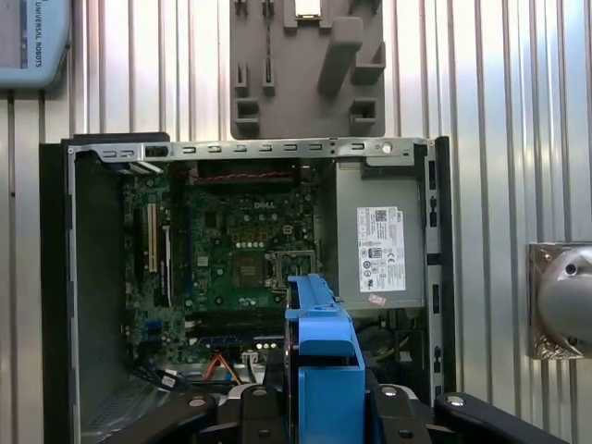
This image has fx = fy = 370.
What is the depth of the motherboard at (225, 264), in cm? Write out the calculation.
Real size ≈ 24.4 cm
Endpoints: (126, 265), (318, 264)
Apparent size = √((318 − 126)² + (265 − 264)²) = 192 px
Depth = focal length × real size / apparent size = 370 × 24.4 / 192 = 47.0 cm
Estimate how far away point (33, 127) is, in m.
0.483
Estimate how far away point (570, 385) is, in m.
0.508
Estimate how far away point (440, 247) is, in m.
0.329
